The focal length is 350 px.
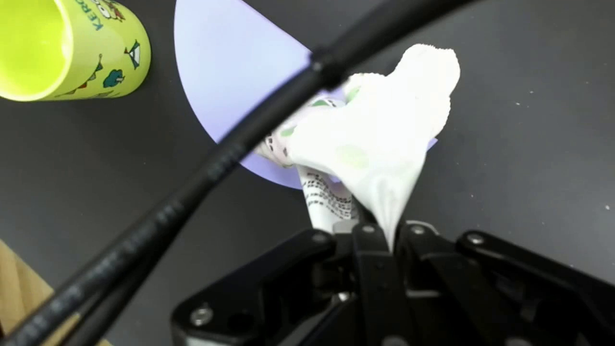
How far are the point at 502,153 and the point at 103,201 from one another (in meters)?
0.387

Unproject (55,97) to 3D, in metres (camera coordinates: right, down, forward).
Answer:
(-0.178, -0.054, 0.247)

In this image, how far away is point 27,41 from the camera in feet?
0.899

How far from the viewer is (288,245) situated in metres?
0.116

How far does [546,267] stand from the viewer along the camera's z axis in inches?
4.16

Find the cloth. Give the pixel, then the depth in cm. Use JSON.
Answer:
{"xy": [379, 135], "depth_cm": 15.1}

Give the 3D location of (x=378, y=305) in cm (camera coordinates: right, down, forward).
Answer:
(1.6, 3.0, 8.2)

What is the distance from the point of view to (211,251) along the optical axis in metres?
0.366

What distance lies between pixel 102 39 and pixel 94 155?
143mm

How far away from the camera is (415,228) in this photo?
12.9 centimetres

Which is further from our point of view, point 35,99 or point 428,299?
point 35,99

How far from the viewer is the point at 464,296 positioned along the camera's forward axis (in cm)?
8.7

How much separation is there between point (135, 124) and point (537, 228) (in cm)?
38.5

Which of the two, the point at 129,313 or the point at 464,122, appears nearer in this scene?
the point at 464,122

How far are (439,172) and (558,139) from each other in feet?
0.323

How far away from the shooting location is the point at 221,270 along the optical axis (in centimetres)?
37.1

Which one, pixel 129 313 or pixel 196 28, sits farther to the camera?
pixel 129 313

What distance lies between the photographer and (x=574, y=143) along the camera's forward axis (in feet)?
0.970
